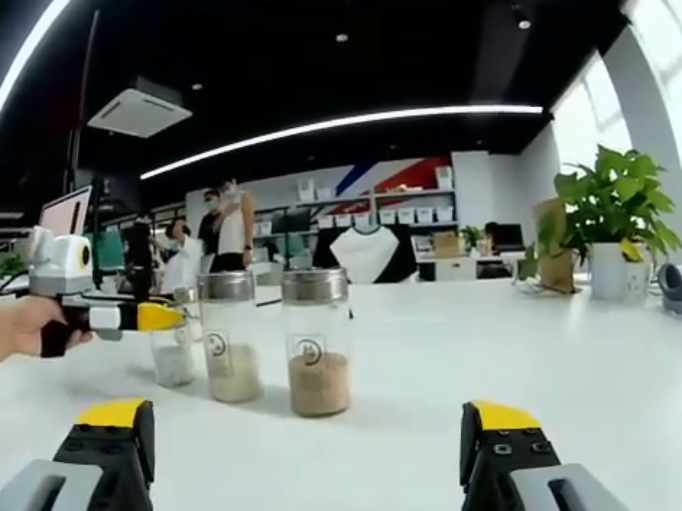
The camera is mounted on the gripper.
**Question:** Could you check if the spot at pixel (457,97) is closer to the camera than 610 centimetres?
Options: Yes | No
**Answer:** Yes

**Question:** Can you see whether the spot at pixel (392,221) or the spot at pixel (333,233) is farther from the camera?
Options: the spot at pixel (333,233) | the spot at pixel (392,221)
**Answer:** the spot at pixel (392,221)

**Question:** Which is nearest the camera out of the spot at pixel (438,155) and the spot at pixel (266,295)?
Options: the spot at pixel (438,155) | the spot at pixel (266,295)
**Answer:** the spot at pixel (266,295)

**Question:** The spot at pixel (91,215) — depth?
Options: 78 centimetres | 148 centimetres | 283 centimetres
**Answer:** 148 centimetres

